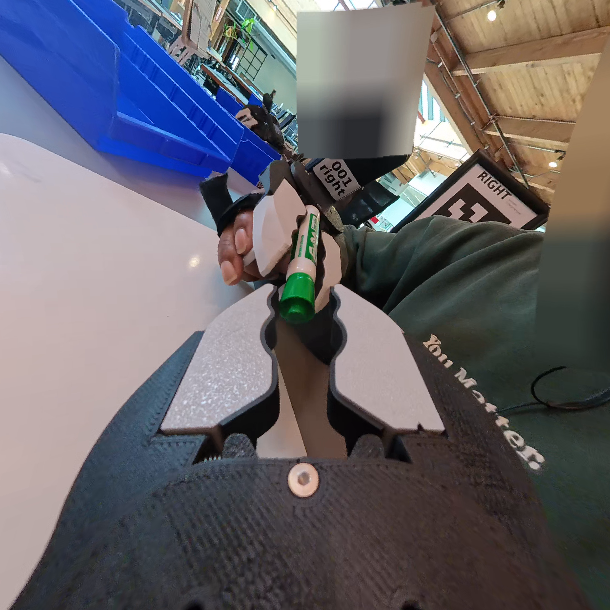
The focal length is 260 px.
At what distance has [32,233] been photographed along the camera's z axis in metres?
0.168

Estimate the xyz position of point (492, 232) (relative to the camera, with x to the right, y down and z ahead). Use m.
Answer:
(0.241, -0.093, 0.330)

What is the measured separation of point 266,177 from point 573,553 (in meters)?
0.300

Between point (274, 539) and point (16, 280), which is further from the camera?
point (16, 280)

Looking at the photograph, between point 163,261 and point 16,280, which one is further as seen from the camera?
point 163,261

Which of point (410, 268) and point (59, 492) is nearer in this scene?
point (59, 492)

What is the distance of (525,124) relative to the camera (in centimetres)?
398.7

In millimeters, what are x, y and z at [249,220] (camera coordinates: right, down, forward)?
(-38, -58, 177)

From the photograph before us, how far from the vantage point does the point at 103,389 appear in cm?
13.6

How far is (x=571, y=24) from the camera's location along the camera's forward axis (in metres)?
2.655

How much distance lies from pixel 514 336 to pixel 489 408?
7.2 cm

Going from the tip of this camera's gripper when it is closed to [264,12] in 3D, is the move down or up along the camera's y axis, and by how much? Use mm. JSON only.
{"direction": "up", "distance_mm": 5470}

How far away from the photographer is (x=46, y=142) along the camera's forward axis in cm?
23.7

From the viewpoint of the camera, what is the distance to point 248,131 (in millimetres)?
712

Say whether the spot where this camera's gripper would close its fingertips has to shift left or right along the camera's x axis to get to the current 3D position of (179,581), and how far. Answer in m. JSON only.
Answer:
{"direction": "left", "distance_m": 0.018}

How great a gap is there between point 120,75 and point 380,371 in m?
0.651

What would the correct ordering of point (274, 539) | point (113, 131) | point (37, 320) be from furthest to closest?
point (113, 131) > point (37, 320) > point (274, 539)

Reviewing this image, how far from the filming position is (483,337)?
0.254 metres

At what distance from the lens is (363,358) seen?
0.083 m

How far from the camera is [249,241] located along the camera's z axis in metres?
0.170

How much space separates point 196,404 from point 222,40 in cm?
717.4

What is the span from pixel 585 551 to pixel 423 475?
0.206 m

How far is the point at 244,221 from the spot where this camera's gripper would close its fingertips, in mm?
72

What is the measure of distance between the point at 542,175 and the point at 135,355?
6505 mm

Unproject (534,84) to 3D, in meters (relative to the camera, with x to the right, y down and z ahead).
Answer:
(3.076, -2.944, 3.424)

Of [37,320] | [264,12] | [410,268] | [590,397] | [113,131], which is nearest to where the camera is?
[37,320]

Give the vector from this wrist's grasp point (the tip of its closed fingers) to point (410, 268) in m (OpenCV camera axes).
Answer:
(0.153, -0.045, 0.228)
